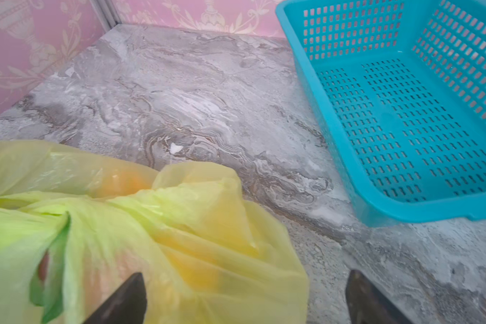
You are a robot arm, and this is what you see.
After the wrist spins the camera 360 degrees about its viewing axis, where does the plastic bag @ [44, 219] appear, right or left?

left

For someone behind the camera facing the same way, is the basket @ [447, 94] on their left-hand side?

no

